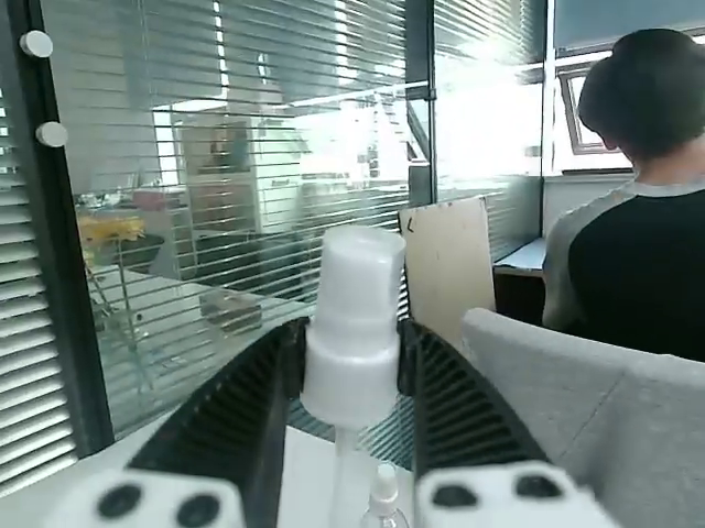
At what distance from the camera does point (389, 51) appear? About 117.3 cm
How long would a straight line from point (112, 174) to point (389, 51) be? About 74.5 cm
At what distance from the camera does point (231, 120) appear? About 83.8 cm
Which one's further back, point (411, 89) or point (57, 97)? Point (411, 89)
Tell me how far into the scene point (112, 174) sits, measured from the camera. About 67.4 cm
